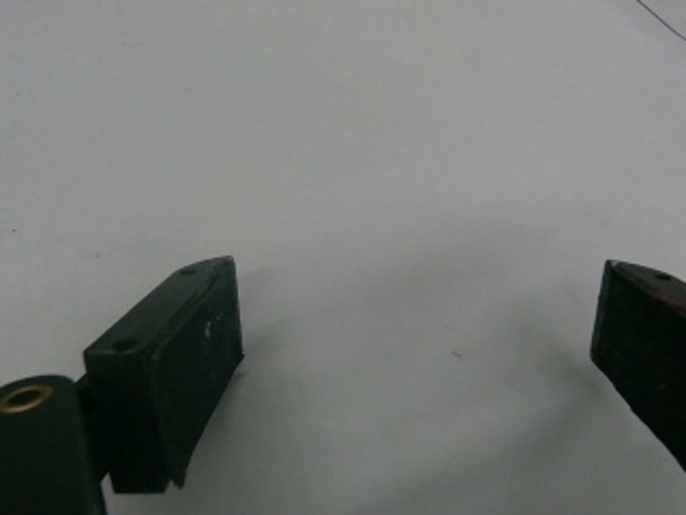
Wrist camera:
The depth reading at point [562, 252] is 15.4 cm.
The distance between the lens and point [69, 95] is 17.5 cm.
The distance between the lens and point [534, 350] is 13.8 cm.
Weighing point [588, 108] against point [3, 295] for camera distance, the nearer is point [3, 295].
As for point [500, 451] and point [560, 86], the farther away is point [560, 86].
